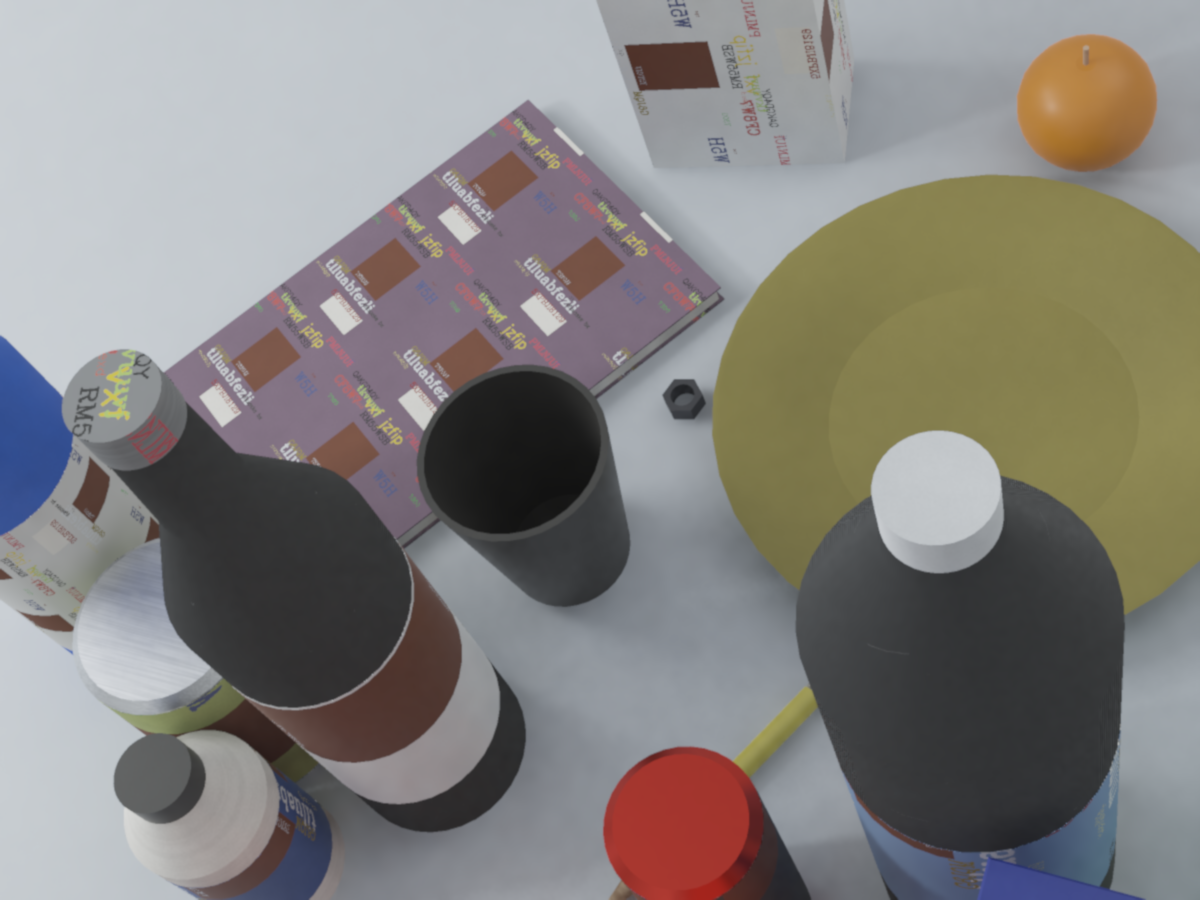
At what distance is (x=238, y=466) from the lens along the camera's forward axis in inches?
21.95

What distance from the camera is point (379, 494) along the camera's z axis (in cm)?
82.3

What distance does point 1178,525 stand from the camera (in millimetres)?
725

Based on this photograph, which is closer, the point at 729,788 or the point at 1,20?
the point at 729,788

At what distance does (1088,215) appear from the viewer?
79.7 cm

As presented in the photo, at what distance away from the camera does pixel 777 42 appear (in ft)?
2.593

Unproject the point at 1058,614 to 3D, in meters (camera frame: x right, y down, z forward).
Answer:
(0.116, 0.041, 0.464)

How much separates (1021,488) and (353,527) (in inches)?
8.72

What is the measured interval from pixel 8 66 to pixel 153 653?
46.6 centimetres

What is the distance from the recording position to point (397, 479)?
2.707ft

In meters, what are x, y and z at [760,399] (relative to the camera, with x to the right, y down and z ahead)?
(0.070, -0.022, 0.796)

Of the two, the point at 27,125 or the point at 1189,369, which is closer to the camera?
the point at 1189,369

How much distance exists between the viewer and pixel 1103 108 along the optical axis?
784 mm

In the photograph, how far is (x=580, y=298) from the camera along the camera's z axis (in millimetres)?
848

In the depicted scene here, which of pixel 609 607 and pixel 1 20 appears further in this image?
pixel 1 20

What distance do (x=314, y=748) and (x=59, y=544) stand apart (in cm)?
13.3

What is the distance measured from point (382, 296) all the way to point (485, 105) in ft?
0.406

